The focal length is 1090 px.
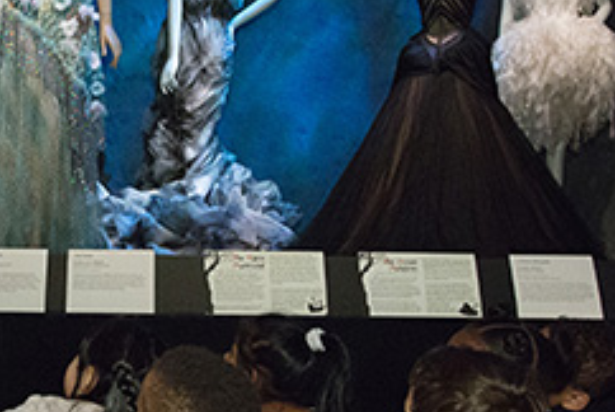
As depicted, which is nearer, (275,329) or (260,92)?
(275,329)

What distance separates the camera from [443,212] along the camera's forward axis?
15.6 feet

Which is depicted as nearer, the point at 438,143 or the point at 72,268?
the point at 72,268

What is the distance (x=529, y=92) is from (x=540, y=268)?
1285mm

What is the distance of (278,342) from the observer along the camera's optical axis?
8.28 ft

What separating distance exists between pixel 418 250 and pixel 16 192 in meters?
1.72

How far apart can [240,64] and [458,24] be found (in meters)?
2.29

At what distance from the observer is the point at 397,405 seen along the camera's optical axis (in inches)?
163

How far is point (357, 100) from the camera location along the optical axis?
7.23 meters

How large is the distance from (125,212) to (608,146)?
3.21 meters

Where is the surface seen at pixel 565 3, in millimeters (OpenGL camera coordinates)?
(1217, 963, -5595)

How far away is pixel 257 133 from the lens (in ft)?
23.5

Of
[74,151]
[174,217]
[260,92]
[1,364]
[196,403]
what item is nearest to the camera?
[196,403]

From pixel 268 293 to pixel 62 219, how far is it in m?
1.03

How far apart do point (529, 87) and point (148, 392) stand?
3948 mm

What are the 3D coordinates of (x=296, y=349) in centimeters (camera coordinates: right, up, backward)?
(-3, -33, -254)

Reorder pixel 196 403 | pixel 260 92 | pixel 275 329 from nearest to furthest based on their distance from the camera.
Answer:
pixel 196 403, pixel 275 329, pixel 260 92

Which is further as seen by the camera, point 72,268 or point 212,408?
point 72,268

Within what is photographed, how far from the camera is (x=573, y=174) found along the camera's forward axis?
7.19m

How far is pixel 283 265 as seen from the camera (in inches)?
168

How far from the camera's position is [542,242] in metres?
4.82

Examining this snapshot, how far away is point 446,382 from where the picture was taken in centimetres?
204

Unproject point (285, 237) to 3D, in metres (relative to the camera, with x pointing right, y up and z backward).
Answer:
(-0.12, -0.17, -5.81)
